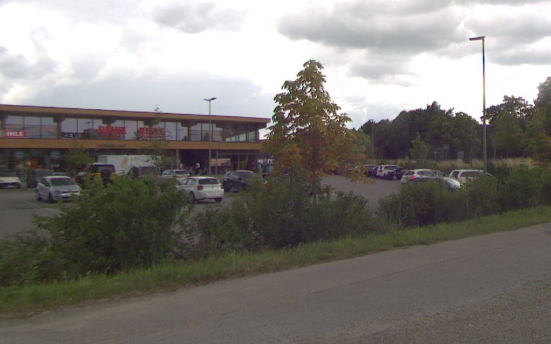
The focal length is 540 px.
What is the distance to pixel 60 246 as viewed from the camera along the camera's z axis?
33.8 ft

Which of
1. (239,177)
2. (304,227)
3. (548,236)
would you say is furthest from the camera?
(239,177)

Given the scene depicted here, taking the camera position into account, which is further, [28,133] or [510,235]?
[28,133]

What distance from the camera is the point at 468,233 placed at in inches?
396

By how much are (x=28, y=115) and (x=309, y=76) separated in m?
61.1

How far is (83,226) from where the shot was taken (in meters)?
10.1

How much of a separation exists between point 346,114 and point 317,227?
4.95 m

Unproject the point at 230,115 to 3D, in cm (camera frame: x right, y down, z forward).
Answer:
(-631, -794, 7973)

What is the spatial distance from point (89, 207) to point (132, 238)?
3.29 feet

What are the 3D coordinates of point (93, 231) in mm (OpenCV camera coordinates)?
(-3475, 1094, 11198)

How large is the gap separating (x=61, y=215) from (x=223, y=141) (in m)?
63.8

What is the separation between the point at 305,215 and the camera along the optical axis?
11.7 m

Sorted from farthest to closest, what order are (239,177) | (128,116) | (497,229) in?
1. (128,116)
2. (239,177)
3. (497,229)

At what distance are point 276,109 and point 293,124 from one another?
39.6 inches

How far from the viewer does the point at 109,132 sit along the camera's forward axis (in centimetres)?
7330

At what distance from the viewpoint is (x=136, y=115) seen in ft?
238

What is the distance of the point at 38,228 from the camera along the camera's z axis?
38.9ft

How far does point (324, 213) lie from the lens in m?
11.8

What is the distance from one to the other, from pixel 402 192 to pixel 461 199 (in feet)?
6.02

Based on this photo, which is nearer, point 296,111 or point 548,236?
point 548,236

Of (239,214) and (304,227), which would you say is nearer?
(304,227)

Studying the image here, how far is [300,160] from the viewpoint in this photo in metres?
15.0

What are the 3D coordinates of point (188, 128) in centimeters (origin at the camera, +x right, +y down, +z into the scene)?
(-1214, -600, 7900)
